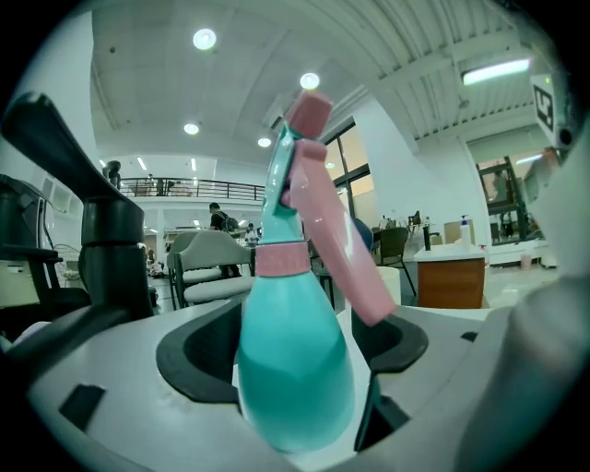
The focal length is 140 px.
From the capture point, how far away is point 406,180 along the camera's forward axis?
2.58m

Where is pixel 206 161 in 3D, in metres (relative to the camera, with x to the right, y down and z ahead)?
(-4.142, -3.299, 5.195)

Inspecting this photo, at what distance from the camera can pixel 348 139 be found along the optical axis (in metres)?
4.09

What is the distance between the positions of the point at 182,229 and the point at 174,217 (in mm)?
823

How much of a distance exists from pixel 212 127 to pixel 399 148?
6.43m

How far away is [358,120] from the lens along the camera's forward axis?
3.25 m

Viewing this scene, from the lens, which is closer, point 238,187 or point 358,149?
point 358,149

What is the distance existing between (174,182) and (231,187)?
7.929 ft

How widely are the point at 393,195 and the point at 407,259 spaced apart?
1.51 m

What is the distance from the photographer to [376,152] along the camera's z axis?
9.931 ft

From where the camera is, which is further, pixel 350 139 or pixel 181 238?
pixel 350 139

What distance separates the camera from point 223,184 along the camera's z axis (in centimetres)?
549.3

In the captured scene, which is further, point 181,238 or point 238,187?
point 238,187

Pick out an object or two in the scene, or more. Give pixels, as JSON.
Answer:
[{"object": "glossy teal plastic spray bottle", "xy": [296, 369]}]

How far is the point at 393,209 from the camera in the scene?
9.528 feet

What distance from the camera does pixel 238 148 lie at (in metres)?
5.51

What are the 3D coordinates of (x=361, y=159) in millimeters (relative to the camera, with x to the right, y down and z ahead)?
(1984, -2322, 3790)

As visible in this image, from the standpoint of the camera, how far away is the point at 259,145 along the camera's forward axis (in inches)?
221.90
